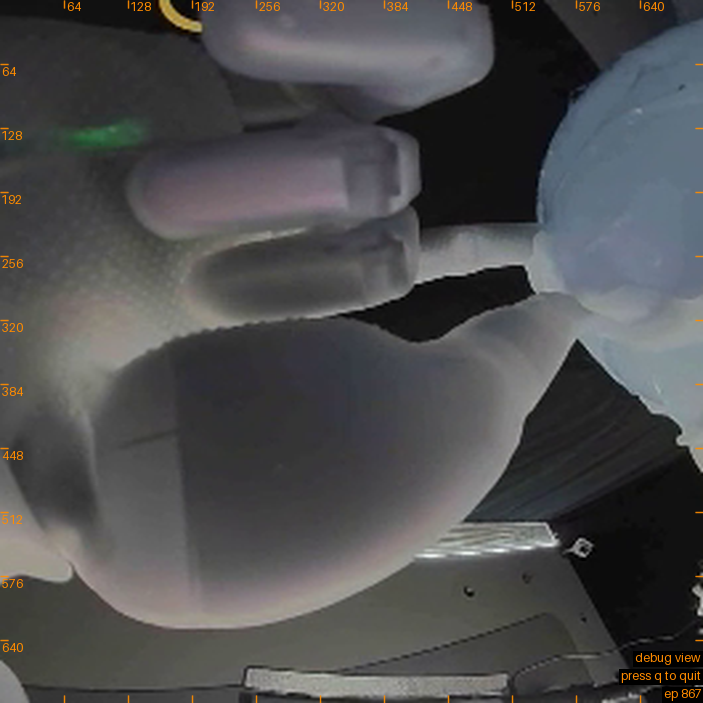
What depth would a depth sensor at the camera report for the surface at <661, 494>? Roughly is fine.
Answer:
Looks like 1.9m.
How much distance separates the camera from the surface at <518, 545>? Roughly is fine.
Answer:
The camera is 2.1m from the surface at <518, 545>.
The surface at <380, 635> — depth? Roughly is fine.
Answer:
That's 1.3m.
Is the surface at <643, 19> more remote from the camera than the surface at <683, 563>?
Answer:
No
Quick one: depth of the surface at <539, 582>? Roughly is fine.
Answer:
Maybe 1.9m.
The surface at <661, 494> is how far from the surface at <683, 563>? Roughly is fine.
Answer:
My estimate is 0.5m.
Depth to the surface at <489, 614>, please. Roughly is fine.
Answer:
Close to 1.6m.
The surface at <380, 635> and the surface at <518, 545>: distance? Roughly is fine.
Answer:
~1.1m
